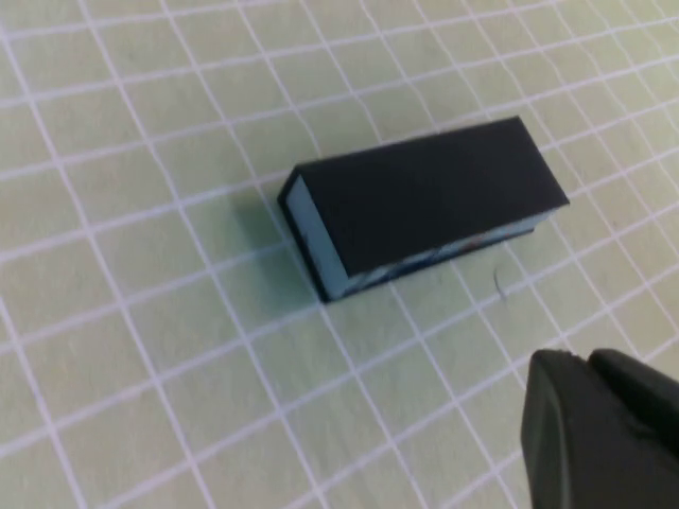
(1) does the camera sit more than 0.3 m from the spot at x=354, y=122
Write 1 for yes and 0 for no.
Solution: 1
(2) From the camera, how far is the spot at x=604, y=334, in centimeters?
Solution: about 41.1 cm
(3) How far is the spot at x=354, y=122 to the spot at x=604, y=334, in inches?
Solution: about 8.2 in
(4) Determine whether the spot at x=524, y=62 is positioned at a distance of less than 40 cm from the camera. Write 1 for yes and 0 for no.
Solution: 0
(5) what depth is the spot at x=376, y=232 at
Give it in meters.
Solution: about 0.335 m
